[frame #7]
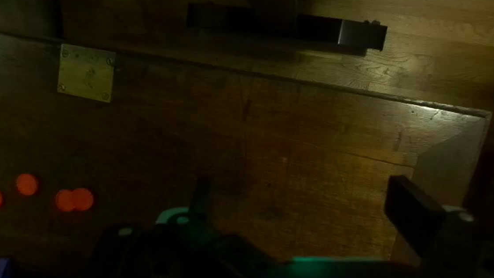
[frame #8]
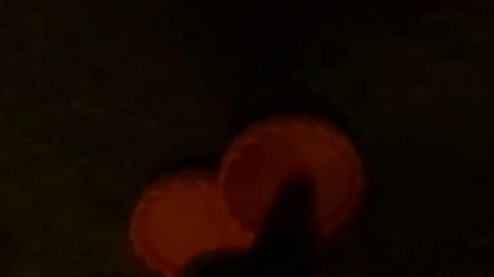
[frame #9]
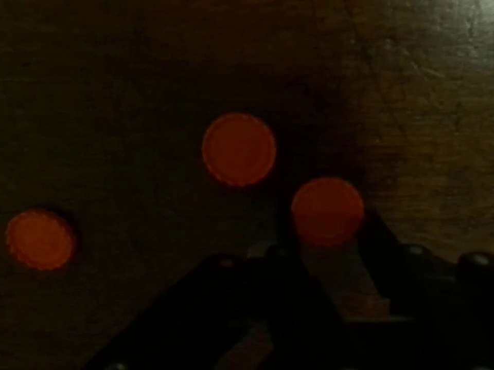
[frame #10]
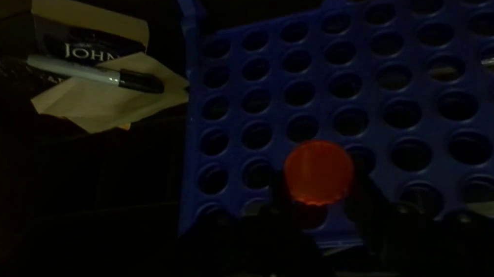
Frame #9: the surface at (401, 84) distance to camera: 5.8 inches
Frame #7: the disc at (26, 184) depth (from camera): 18.2 inches
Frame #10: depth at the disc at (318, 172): 6.2 inches
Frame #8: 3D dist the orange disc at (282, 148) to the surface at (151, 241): 1.6 inches
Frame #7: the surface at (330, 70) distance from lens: 41.9 inches
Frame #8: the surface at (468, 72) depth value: 5.6 inches
